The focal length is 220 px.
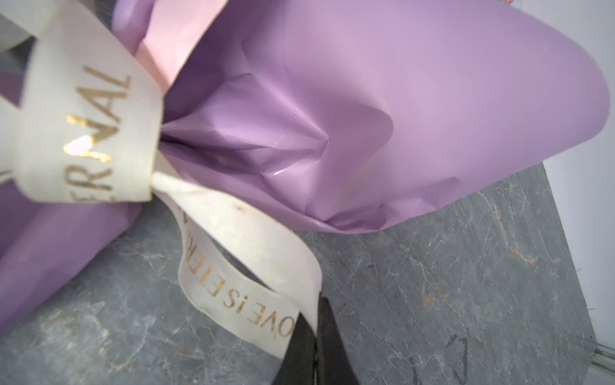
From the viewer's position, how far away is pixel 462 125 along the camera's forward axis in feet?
0.25

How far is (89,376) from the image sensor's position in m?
0.12

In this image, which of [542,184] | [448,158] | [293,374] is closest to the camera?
[293,374]

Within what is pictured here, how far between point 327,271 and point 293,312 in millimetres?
61

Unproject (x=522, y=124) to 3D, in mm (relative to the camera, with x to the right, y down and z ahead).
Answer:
(74, -22, 73)

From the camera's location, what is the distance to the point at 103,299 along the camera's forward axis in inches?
4.79

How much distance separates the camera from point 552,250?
1.072 feet

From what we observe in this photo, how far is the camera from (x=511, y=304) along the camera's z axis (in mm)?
273

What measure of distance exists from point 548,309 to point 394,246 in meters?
0.30

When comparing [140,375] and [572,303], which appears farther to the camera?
[572,303]

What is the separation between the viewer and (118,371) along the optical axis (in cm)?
12.3

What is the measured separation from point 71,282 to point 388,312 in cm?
21.1

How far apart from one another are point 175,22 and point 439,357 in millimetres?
301

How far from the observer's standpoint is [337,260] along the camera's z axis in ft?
0.58

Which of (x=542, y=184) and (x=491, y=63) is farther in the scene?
(x=542, y=184)

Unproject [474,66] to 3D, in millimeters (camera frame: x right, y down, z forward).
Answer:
(55, -39, 70)

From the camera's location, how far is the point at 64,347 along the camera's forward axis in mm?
115

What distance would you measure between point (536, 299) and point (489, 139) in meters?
0.37

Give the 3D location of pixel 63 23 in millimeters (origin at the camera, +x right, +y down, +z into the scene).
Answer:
(-57, -37, 52)

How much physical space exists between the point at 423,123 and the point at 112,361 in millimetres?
183

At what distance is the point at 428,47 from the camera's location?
0.07 meters

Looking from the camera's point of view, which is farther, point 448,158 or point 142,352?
point 142,352

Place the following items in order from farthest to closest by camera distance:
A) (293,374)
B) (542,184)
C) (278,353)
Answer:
(542,184) → (278,353) → (293,374)
